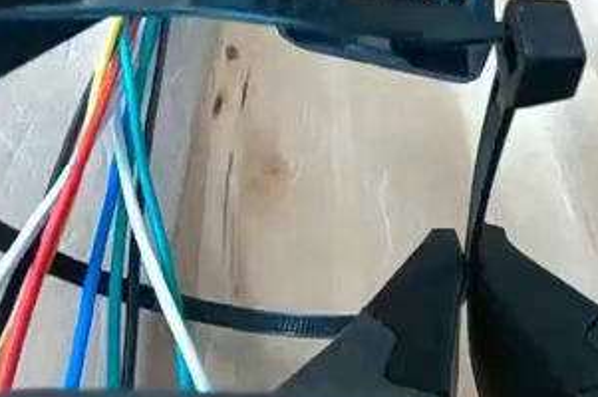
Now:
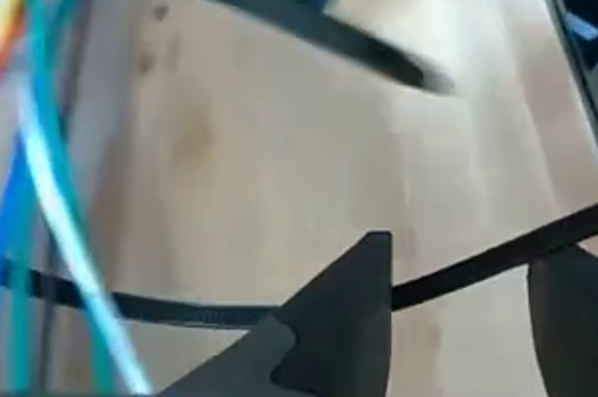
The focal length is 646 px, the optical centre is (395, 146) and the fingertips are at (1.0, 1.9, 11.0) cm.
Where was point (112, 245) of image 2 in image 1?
[189, 270]
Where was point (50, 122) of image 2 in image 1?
[139, 156]
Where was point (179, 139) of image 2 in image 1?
[250, 172]
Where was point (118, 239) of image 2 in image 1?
[194, 265]
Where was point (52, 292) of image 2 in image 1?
[138, 300]
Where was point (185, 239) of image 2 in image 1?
[257, 264]
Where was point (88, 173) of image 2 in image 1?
[169, 203]
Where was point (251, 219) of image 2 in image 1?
[321, 245]
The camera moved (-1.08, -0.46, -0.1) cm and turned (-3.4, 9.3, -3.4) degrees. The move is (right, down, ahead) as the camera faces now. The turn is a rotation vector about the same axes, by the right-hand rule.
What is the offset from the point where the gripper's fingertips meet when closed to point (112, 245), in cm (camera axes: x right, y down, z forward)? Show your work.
Match in image 1: (189, 270)
Lens distortion: small
With the camera's turn undone = (189, 270) rotated by (3.4, -9.3, 3.4) degrees = (62, 221)
Disparity in x = 62 − 112 = -50 px
Pixels from centre = 62 − 395 = -333 px
Depth = (focal length × move right − pixels from centre × move ahead) ÷ disparity = (646 × (-1.08) − (-333) × (-0.1)) ÷ (-50) = (-697.68 − 33.3) ÷ (-50) = -730.98 ÷ (-50) = 14.6 cm
Right of the camera = (x − centre x) × depth ÷ focal length = (112 − 395) × 14.6 ÷ 646 = -6.4 cm
Down from the camera = (y − centre y) × depth ÷ focal length = (245 − 146) × 14.6 ÷ 646 = 2.2 cm
Offset = (right, down, depth) − fingertips = (-6.4, 2.2, 14.6) − (1.0, 1.9, 11.0) = (-7.4, 0.3, 3.6) cm
Between the fingers? no
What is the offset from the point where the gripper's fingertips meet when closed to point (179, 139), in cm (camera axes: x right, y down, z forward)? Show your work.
Match in image 1: (250, 172)
Lens distortion: small
With the camera's turn undone = (250, 172) rotated by (3.4, -9.3, 3.4) degrees = (135, 122)
Disparity in x = 135 − 179 = -44 px
Pixels from centre = 135 − 395 = -260 px
Depth = (focal length × move right − pixels from centre × move ahead) ÷ disparity = (646 × (-1.08) − (-260) × (-0.1)) ÷ (-44) = (-697.68 − 26) ÷ (-44) = -723.68 ÷ (-44) = 16.4 cm
Right of the camera = (x − centre x) × depth ÷ focal length = (179 − 395) × 16.4 ÷ 646 = -5.5 cm
Down from the camera = (y − centre y) × depth ÷ focal length = (139 − 146) × 16.4 ÷ 646 = -0.2 cm
Offset = (right, down, depth) − fingertips = (-5.5, -0.2, 16.4) − (1.0, 1.9, 11.0) = (-6.5, -2.1, 5.4) cm
Between the fingers? no
